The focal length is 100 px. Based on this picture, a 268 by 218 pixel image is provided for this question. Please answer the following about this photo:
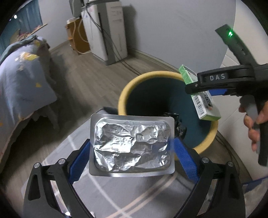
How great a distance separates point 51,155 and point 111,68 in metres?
0.764

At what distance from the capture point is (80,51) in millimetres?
1072

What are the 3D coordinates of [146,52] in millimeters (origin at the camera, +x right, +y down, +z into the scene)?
(102, -489, 755)

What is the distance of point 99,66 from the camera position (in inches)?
32.98

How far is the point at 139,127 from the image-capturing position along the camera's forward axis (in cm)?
10.6

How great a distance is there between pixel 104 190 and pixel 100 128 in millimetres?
161

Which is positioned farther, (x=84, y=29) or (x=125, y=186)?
(x=84, y=29)

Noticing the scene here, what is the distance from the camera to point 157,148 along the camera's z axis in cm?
10.1

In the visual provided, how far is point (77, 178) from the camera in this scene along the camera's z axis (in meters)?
0.064

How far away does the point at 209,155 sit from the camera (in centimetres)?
37.2

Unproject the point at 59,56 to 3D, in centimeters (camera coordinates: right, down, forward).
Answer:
(-132.4, -95.7, 127.1)

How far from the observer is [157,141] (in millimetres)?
103

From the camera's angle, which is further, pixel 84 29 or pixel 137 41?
pixel 84 29

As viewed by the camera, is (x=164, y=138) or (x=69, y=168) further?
(x=164, y=138)

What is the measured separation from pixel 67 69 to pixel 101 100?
0.735m

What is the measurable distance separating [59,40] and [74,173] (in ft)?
10.343

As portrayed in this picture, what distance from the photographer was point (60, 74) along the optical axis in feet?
2.830

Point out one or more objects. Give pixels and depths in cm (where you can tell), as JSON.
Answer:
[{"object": "silver blister pack", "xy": [132, 144], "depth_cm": 9.9}, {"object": "bed", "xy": [22, 79]}, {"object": "small wooden cabinet", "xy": [79, 39], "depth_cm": 92.2}, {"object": "white appliance", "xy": [107, 33], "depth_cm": 60.8}]
